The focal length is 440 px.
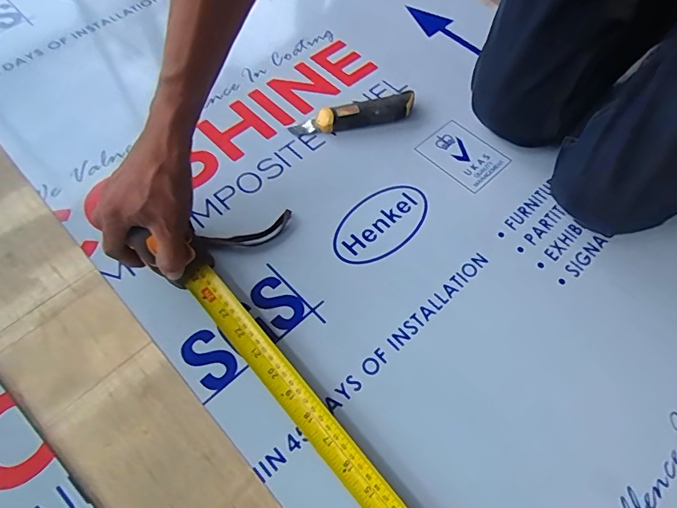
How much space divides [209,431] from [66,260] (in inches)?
9.54

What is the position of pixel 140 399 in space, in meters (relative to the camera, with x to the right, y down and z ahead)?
(-0.177, 0.130, 0.392)

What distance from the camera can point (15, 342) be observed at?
0.41 m

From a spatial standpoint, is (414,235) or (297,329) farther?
(414,235)

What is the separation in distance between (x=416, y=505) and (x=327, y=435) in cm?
8.8

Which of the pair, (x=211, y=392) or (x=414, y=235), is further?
(x=414, y=235)

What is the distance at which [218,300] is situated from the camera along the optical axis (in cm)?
42.4

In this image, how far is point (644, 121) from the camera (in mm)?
365

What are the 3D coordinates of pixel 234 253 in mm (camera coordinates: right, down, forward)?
(-108, -1, 454)

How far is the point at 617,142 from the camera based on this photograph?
0.39 m

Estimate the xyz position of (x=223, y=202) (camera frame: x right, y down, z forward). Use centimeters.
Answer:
(-12.9, -5.8, 49.1)

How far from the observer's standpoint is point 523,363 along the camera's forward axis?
0.41 m

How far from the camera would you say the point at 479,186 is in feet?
1.67

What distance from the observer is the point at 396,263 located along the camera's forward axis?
457 mm

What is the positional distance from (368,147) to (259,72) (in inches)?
7.43

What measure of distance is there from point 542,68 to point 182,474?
1.634 feet

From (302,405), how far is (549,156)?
43.6 cm

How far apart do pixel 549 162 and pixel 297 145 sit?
0.32 metres

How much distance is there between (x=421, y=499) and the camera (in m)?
0.35

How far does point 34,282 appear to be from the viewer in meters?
0.44

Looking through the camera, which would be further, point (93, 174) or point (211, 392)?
point (93, 174)
